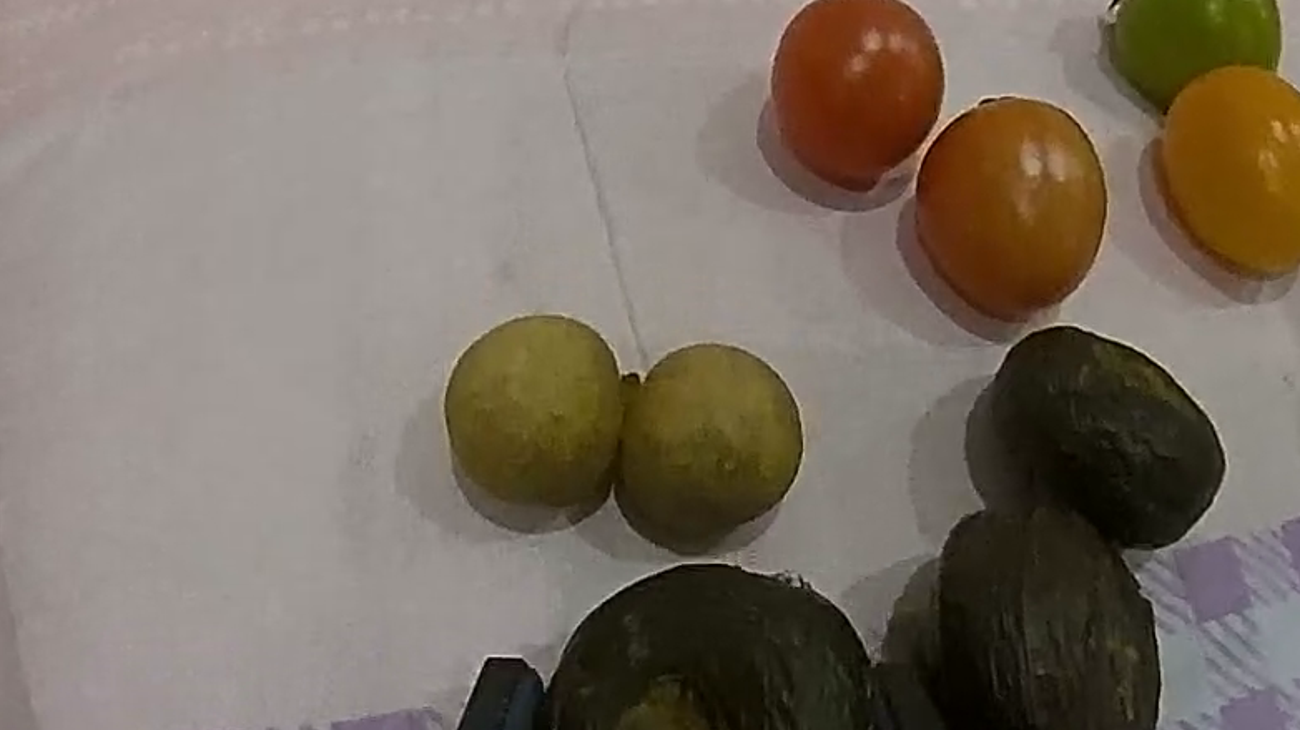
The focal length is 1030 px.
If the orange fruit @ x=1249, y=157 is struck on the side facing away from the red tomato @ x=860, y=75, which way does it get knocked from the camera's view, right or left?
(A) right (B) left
B

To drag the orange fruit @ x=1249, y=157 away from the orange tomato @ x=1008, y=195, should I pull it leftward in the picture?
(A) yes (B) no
B

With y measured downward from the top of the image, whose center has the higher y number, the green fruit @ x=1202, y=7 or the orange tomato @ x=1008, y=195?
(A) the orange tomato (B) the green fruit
A

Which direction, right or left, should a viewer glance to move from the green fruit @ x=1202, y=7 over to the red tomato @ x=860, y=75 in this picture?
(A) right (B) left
B

